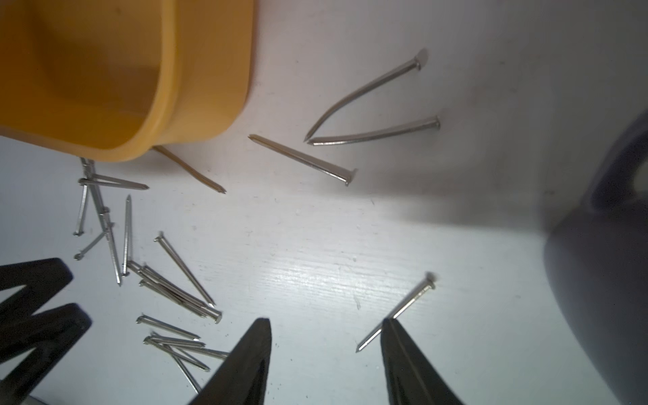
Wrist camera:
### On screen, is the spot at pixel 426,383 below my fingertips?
Yes.

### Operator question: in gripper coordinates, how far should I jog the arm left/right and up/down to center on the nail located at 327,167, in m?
Aligning the claw with the nail located at 327,167 in the tool frame takes 0.001 m right and 0.040 m up.

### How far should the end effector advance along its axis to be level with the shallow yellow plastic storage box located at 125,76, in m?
About 0.131 m along the axis.

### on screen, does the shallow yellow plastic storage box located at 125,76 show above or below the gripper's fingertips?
In the frame, the shallow yellow plastic storage box located at 125,76 is above the gripper's fingertips.

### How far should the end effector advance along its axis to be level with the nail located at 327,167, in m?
About 0.075 m along the axis.

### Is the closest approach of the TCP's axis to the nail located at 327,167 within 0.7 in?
No.

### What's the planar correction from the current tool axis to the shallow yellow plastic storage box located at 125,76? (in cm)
The sideways and vertical offset from the gripper's axis to the shallow yellow plastic storage box located at 125,76 is 15.5 cm left and 8.9 cm up.

